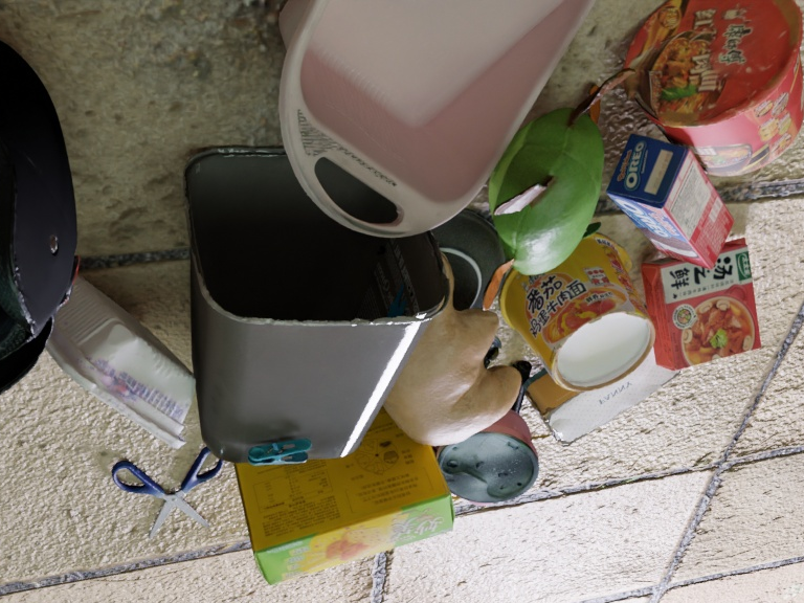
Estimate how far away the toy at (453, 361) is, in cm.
94.2
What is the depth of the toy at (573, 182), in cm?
81.5
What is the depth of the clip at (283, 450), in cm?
82.8
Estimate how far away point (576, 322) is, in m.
0.917
